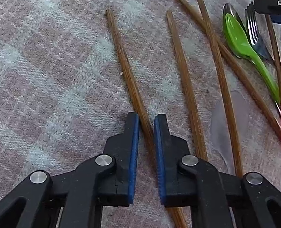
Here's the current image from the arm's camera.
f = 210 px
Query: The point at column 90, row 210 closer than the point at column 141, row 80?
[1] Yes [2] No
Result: [1] Yes
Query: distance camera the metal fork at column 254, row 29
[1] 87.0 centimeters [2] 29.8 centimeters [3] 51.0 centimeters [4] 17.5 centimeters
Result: [4] 17.5 centimeters
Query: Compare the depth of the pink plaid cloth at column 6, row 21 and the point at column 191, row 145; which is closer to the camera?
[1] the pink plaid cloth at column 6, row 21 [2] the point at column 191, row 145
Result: [1] the pink plaid cloth at column 6, row 21
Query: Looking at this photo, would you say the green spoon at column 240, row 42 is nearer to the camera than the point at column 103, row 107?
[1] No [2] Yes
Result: [1] No
